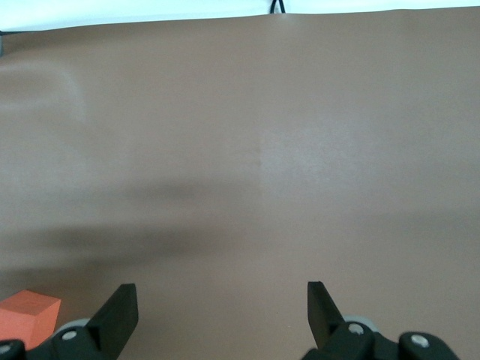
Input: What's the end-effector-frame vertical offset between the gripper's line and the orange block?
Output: 6.1 inches down.
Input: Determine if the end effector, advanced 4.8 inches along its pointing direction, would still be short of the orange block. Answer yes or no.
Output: Yes.
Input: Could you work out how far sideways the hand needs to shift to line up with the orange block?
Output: 11.2 inches to the left.
